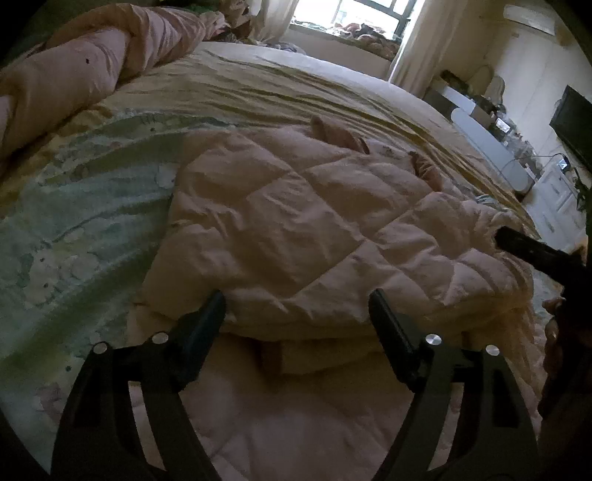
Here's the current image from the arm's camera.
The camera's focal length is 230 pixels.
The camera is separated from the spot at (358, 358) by 5.2 inches.
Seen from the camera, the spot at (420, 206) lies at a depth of 7.5 inches.
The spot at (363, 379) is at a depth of 4.9 inches.
